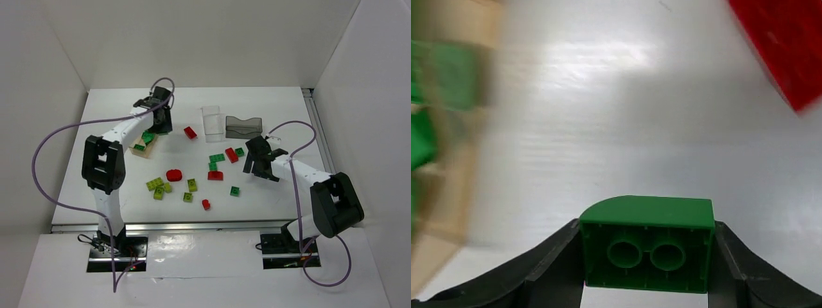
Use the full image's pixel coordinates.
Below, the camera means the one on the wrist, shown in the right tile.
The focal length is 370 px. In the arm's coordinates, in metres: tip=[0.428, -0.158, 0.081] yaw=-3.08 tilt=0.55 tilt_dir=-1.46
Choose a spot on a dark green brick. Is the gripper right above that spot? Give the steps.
Dark green brick: pixel (646, 242)
Going straight down, the gripper lands at: (639, 229)
Gap right in the picture ~ 0.004 m
Gap up in the picture ~ 0.005 m (measured in the arm's xy plane; from this camera angle, the point appears below the landing spot)
Picture right, in the arm's axes = (cos(yaw), sin(yaw)) = (cos(-3.08), sin(-3.08)) = (-0.998, -0.062)
Picture up, in the arm's axes = (-sin(yaw), cos(yaw)) = (0.062, -0.998)
Move = gap right * picture right + gap up * picture up = 0.004 * (-0.998, -0.062) + 0.005 * (0.062, -0.998) = (-0.004, -0.005) m
New position = tip + move = (0.428, -0.158) + (-0.004, -0.005) = (0.424, -0.163) m
Length of the move = sqrt((-0.004)**2 + (-0.005)**2) = 0.006 m
Lined up (within 0.02 m)? 0.006 < 0.02, so yes
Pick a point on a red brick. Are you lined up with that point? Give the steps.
Red brick: pixel (794, 32)
Going straight down, the gripper lands at: (639, 229)
Gap right in the picture ~ 0.065 m
Gap up in the picture ~ 0.078 m
Picture right, in the arm's axes = (cos(yaw), sin(yaw)) = (cos(-3.08), sin(-3.08)) = (-0.998, -0.062)
Picture up, in the arm's axes = (-sin(yaw), cos(yaw)) = (0.062, -0.998)
Move = gap right * picture right + gap up * picture up = 0.065 * (-0.998, -0.062) + 0.078 * (0.062, -0.998) = (-0.060, -0.082) m
New position = tip + move = (0.428, -0.158) + (-0.060, -0.082) = (0.368, -0.240) m
Length of the move = sqrt((-0.060)**2 + (-0.082)**2) = 0.102 m
Lined up (within 0.02 m)? 0.102 >= 0.02, so no
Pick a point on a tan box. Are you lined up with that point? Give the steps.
Tan box: pixel (454, 162)
Going straight down, the gripper lands at: (639, 229)
Gap right in the picture ~ -0.114 m
Gap up in the picture ~ 0.009 m
Picture right, in the arm's axes = (cos(yaw), sin(yaw)) = (cos(-3.08), sin(-3.08)) = (-0.998, -0.062)
Picture up, in the arm's axes = (-sin(yaw), cos(yaw)) = (0.062, -0.998)
Move = gap right * picture right + gap up * picture up = -0.114 * (-0.998, -0.062) + 0.009 * (0.062, -0.998) = (0.114, -0.002) m
New position = tip + move = (0.428, -0.158) + (0.114, -0.002) = (0.542, -0.160) m
Length of the move = sqrt(0.114**2 + (-0.002)**2) = 0.114 m
Lined up (within 0.02 m)? 0.114 >= 0.02, so no
